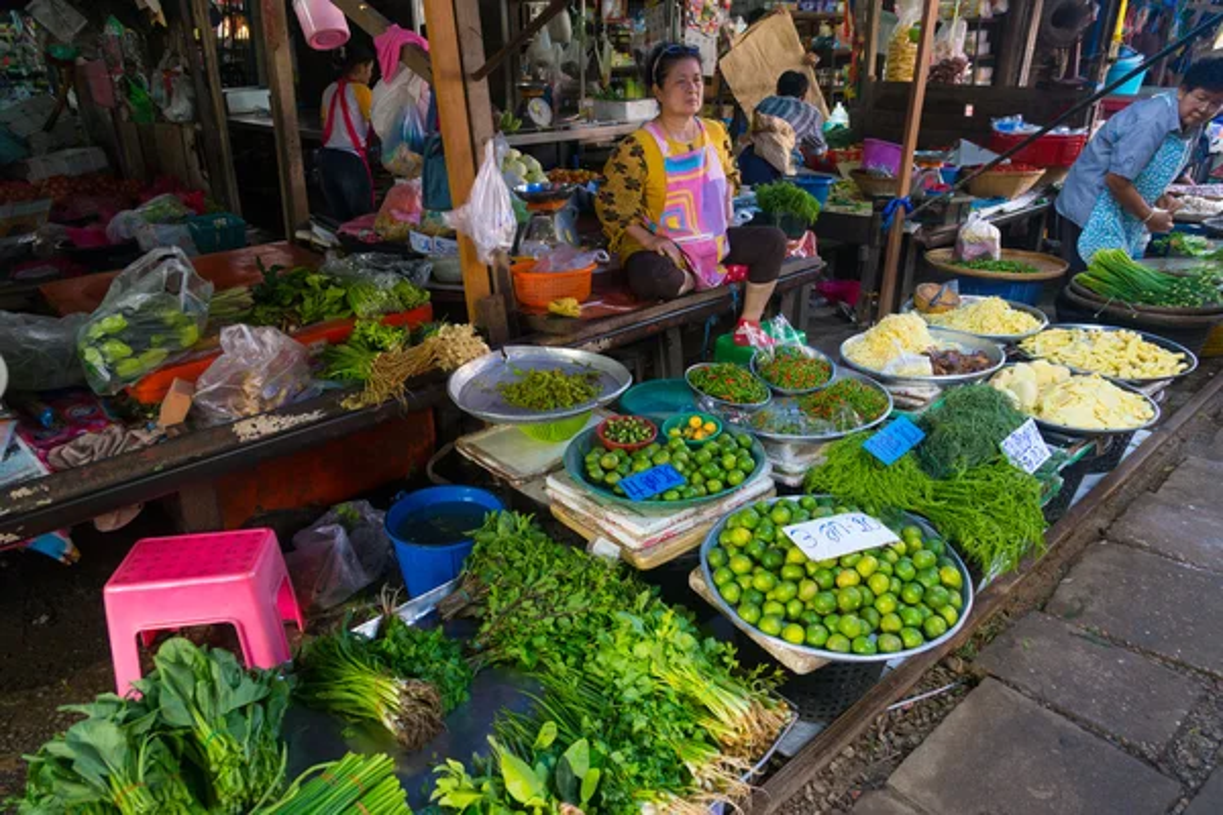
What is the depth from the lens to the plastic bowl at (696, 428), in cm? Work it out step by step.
Opposite edges: (663, 430), (722, 427)
Actual size across the view ≈ 24.0 cm
Apparent size = √((722 - 663)² + (430 - 427)²) = 59 px
Focal length ≈ 740 px
Distance from the camera = focal length × actual size / apparent size = 740 × 24.0 / 59 = 301.0 cm
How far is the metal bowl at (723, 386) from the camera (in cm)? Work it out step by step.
Opposite edges: (684, 375), (771, 396)
Actual size across the view ≈ 39.7 cm
Apparent size = √((771 - 684)² + (396 - 375)²) = 89 px
Distance from the camera = focal length × actual size / apparent size = 740 × 39.7 / 89 = 330.1 cm
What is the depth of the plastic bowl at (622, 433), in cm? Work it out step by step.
Opposite edges: (596, 431), (657, 435)
Actual size across the view ≈ 23.8 cm
Apparent size = √((657 - 596)² + (435 - 431)²) = 61 px
Distance from the camera = focal length × actual size / apparent size = 740 × 23.8 / 61 = 288.7 cm
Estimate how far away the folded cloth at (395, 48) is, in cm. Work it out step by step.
Opposite edges: (380, 74), (427, 39)
Actual size across the view ≈ 26.8 cm
Apparent size = √((427 - 380)² + (74 - 39)²) = 59 px
Distance from the camera = focal length × actual size / apparent size = 740 × 26.8 / 59 = 336.1 cm
